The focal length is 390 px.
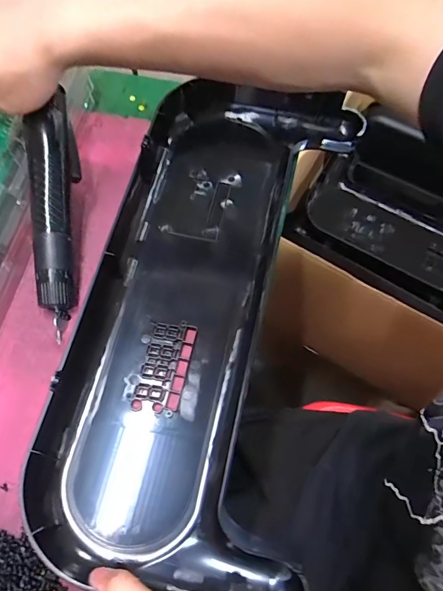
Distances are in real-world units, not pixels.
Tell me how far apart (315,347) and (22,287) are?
2.077ft

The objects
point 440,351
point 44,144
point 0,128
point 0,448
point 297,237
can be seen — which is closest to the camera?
point 0,448

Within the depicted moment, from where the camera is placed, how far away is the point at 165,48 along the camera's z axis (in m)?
0.312

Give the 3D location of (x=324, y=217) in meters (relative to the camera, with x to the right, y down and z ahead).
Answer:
(0.218, -0.156, 0.920)

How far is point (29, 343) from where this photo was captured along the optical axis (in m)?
0.340

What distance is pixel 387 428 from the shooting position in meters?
0.494

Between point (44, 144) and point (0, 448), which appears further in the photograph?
point (44, 144)

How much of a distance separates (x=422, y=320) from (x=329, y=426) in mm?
264

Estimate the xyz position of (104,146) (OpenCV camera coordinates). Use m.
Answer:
(-0.134, -0.161, 0.473)

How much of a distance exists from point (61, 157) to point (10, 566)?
33.5 centimetres

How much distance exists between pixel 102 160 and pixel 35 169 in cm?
11.8

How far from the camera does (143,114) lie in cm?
51.4

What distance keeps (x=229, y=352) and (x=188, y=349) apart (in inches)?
1.42

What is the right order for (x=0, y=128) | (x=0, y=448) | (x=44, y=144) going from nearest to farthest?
(x=0, y=448), (x=44, y=144), (x=0, y=128)

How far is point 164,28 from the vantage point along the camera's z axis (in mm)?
300

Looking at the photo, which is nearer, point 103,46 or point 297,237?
point 103,46

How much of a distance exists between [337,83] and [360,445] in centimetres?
38.8

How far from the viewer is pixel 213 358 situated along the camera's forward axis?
1.115 ft

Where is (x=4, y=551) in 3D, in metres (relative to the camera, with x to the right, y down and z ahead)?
(-0.158, 0.186, 0.246)

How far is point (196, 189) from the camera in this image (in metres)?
0.441

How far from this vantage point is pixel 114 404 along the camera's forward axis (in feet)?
1.020

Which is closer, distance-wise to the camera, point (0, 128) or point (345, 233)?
point (0, 128)

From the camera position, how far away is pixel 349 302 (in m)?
0.707
